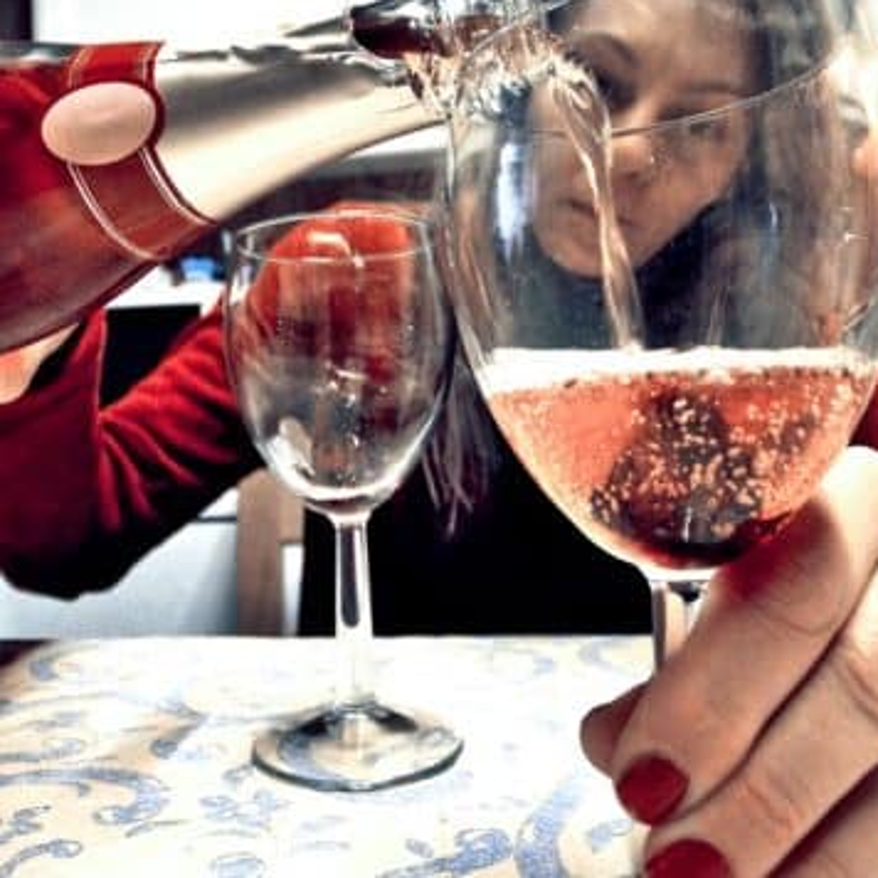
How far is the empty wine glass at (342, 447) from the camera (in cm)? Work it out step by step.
Edge pixels: (331, 207), (372, 790)
Actual size ≈ 21.7 cm
Apparent size = √((372 - 331)² + (790 - 207)²) = 584 px
Focal length ≈ 1000 px
Distance = focal length × actual size / apparent size = 1000 × 21.7 / 584 = 37.2 cm
